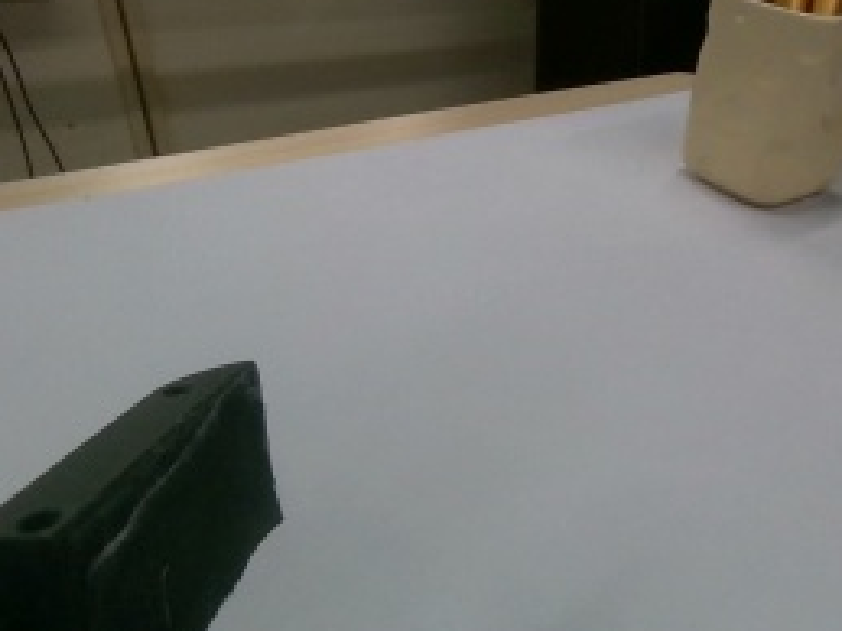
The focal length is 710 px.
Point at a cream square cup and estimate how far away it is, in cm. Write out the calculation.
Position in the image: (788, 60)
Edge pixels: (760, 204), (801, 14)
Size in the image = √((801 - 760)² + (204 - 14)²) = 194 px
Real size ≈ 10.3 cm
Distance = focal length × real size / size in the image = 710 × 10.3 / 194 = 37.7 cm
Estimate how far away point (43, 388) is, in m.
0.246
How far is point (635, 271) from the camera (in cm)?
34.5
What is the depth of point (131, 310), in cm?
28.8
